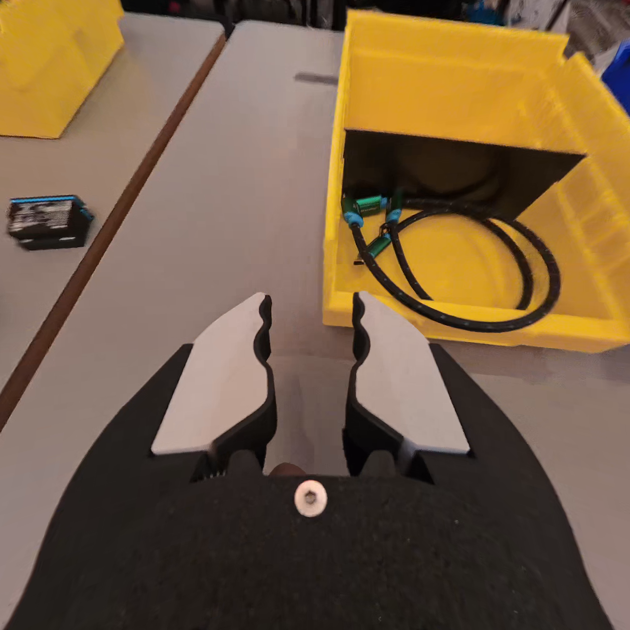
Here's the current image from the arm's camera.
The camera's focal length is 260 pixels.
Depth reading at the rigid green plug at pixel (368, 206), in cm? A rough figure will do. 26 cm
From the camera's point of view, is the yellow bin at pixel (335, 204) or point (602, 223) farther away? point (602, 223)
quick check: point (337, 217) or point (359, 231) closer to cam? point (337, 217)
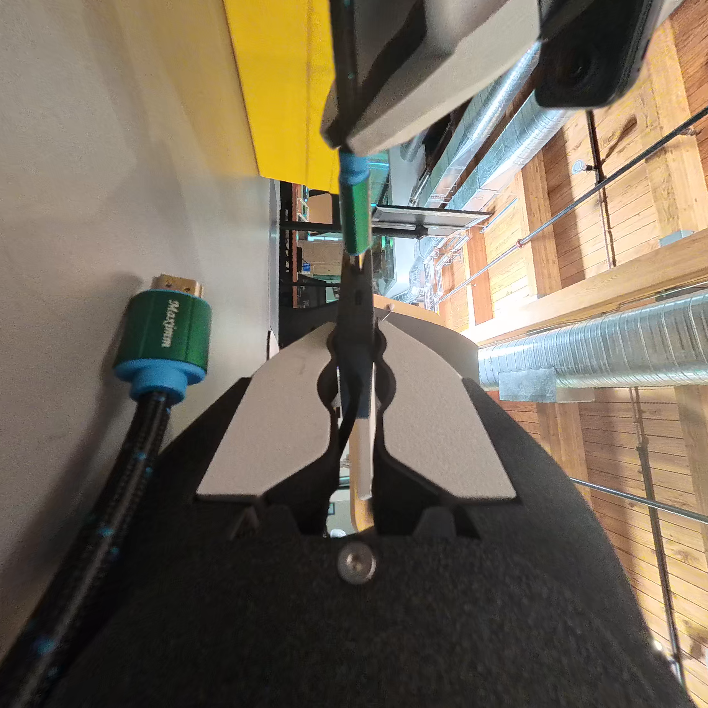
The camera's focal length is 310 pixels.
Depth reading at the table at pixel (71, 181), in cm? A rough figure will do. 6 cm
quick check: point (495, 95) or point (94, 483) closer to cam? point (94, 483)
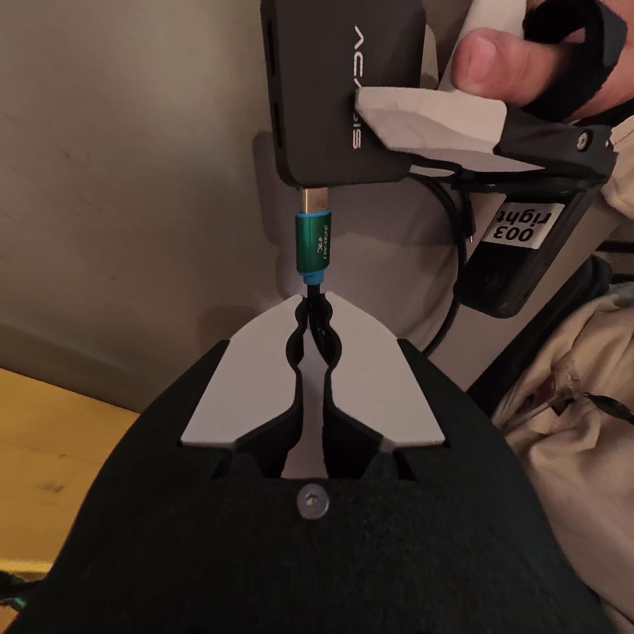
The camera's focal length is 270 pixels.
Depth reading at the green HDMI plug at pixel (313, 244), in cm? A rough figure will do. 12 cm
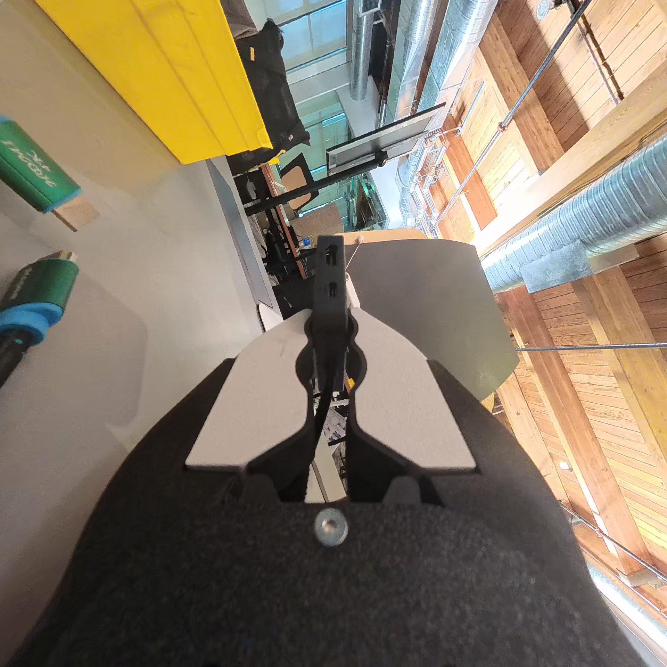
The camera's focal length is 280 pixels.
Depth reading at the switch at pixel (330, 285), in cm? A rough figure will do. 12 cm
